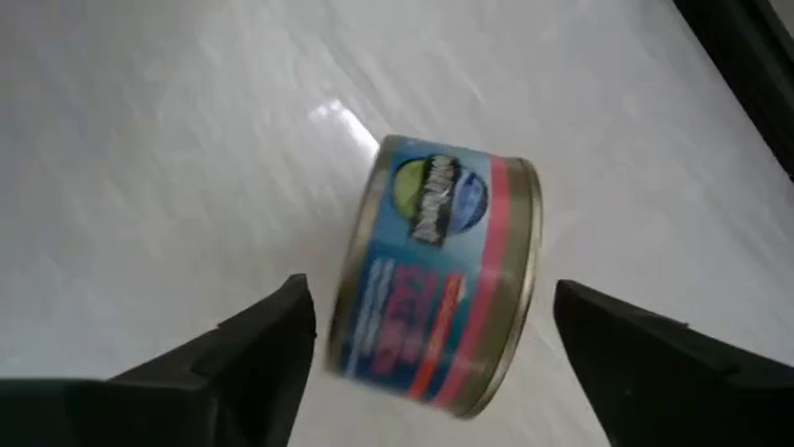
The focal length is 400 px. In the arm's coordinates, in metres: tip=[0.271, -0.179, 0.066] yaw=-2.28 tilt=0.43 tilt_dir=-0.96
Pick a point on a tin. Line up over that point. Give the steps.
Tin: pixel (442, 296)
Spot straight below the gripper: (443, 294)
Error right in the image ≈ -0.005 m
Error up in the image ≈ 0.002 m
Image right, in the arm's axes = (cos(yaw), sin(yaw)) = (cos(-2.28), sin(-2.28)) = (-0.651, -0.759)
Image up, in the arm's axes = (-sin(yaw), cos(yaw)) = (0.759, -0.651)
Move = error right × image right + error up × image up = -0.005 × (-0.651, -0.759) + 0.002 × (0.759, -0.651) = (0.005, 0.002) m
Goal = tip + move = (0.271, -0.179) + (0.005, 0.002) = (0.276, -0.177) m
Distance to move = √(0.005² + 0.002²) = 0.005 m
Already lined up (within 0.02 m)? 0.005 < 0.02, so yes
